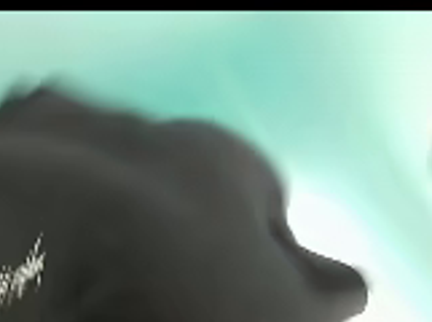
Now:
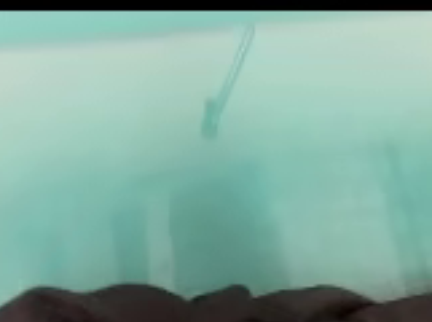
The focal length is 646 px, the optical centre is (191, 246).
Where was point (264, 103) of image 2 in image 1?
out of view
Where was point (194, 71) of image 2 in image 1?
out of view
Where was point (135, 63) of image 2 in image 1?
out of view
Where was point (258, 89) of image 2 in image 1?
out of view
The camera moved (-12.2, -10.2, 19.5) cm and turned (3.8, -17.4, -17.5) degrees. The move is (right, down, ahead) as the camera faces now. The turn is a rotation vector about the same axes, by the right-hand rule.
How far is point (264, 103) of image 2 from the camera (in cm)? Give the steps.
In image 1: out of view, so can't triangulate
Depth by eye ≈ 34.1 cm
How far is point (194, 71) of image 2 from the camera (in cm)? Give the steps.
In image 1: out of view, so can't triangulate
Depth by eye ≈ 34.1 cm
